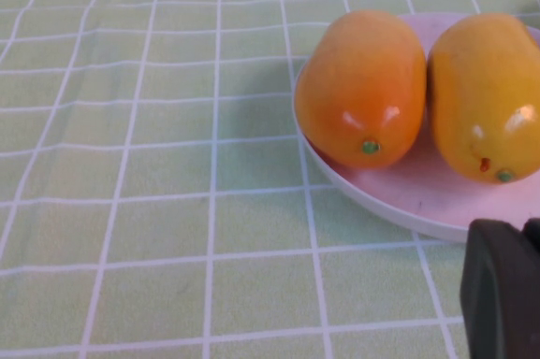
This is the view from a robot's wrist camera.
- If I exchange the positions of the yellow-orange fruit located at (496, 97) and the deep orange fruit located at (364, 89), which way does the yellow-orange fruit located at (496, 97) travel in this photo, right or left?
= left
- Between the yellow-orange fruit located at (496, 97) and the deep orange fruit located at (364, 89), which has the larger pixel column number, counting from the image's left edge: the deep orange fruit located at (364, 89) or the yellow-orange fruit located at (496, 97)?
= the yellow-orange fruit
